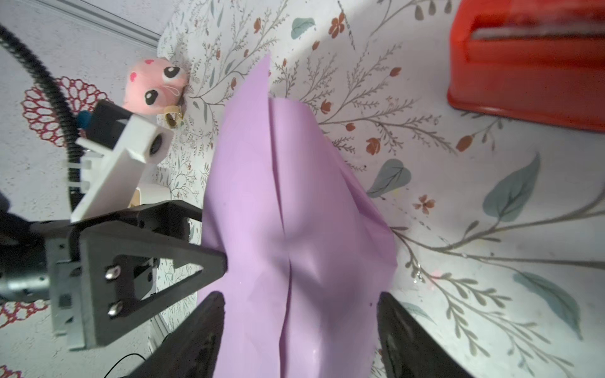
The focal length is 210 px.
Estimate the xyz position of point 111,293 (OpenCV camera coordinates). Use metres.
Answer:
(-0.111, 0.060, 0.122)

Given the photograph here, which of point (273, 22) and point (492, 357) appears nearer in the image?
point (492, 357)

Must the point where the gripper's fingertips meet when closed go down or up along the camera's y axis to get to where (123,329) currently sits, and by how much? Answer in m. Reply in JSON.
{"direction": "down", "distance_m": 0.032}

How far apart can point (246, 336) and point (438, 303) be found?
0.119 m

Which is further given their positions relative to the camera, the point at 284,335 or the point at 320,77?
the point at 320,77

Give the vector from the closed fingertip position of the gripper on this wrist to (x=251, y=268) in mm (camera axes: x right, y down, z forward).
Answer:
(-29, -2, 36)

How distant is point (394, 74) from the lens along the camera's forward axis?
142 mm

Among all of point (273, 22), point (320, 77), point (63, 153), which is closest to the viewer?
point (320, 77)

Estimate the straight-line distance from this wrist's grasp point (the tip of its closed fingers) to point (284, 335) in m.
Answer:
0.029

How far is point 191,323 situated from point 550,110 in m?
0.154

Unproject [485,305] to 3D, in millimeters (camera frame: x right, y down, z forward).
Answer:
(96, 60, 110)

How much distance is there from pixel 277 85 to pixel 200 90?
0.221 meters

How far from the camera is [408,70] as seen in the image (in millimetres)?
136

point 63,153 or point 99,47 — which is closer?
point 63,153

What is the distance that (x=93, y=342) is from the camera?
0.117m

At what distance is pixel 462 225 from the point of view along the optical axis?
0.117m

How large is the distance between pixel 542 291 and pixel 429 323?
0.056m

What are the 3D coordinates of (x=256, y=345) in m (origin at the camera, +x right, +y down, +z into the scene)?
(-0.027, 0.090, 0.126)

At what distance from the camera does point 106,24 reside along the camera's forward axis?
561mm

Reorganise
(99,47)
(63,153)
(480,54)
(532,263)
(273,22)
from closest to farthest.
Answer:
(480,54) → (532,263) → (273,22) → (63,153) → (99,47)

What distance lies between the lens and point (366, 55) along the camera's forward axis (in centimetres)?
15.6

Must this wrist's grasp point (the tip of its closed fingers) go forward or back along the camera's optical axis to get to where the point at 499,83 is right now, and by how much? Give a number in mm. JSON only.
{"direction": "back", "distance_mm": 17}

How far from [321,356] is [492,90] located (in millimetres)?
132

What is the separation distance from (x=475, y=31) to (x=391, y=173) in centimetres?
8.9

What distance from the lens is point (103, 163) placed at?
0.156 m

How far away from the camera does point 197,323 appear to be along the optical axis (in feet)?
0.240

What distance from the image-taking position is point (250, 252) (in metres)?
0.131
